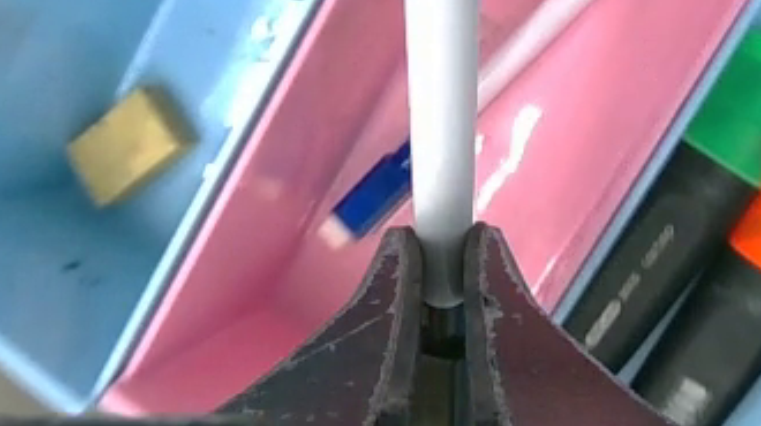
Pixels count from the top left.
Quick check: the small eraser at (141, 134) wider than 1 cm?
Yes

Estimate the distance from the camera to the small eraser at (141, 134).
26.1 cm

